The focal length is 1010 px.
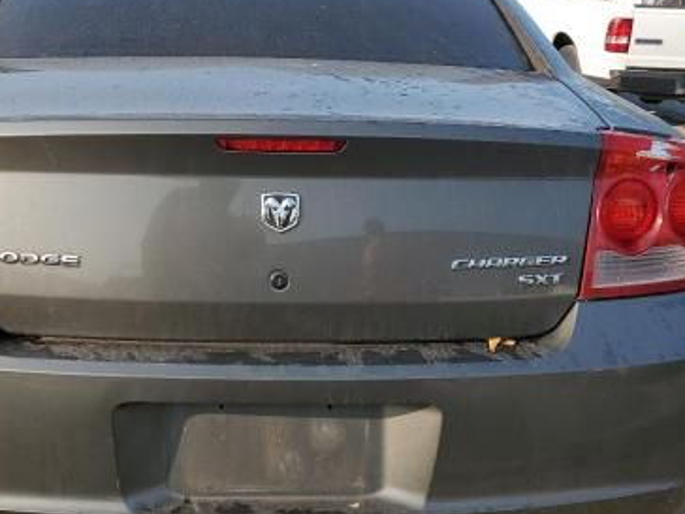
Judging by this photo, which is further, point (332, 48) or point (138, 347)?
point (332, 48)

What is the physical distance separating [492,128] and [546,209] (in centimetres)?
19

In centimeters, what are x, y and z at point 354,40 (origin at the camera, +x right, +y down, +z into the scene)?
(3, -56, 262)

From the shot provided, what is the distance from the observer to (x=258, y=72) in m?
2.27

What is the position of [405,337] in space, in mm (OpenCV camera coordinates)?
(123, 160, 2012)

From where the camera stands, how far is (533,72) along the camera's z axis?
2.61 m

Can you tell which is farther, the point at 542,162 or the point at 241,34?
the point at 241,34

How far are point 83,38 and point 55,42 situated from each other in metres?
0.07

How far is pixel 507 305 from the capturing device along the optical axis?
204 centimetres

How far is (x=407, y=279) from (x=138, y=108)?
0.63 metres

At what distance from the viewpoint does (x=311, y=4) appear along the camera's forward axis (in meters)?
2.75

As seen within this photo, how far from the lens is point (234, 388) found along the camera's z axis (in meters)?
1.89

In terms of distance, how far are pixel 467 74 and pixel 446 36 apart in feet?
0.98

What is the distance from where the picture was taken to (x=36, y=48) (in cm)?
244

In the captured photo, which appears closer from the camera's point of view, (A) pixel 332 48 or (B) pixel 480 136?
(B) pixel 480 136

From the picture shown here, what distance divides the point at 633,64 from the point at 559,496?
8.02m

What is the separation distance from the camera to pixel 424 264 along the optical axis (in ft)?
6.51

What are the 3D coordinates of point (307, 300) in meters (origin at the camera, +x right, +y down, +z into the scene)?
(-0.07, 0.08, 1.95)

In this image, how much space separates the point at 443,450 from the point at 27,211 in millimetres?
926

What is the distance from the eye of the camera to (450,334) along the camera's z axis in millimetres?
2027

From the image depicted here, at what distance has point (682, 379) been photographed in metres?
2.14
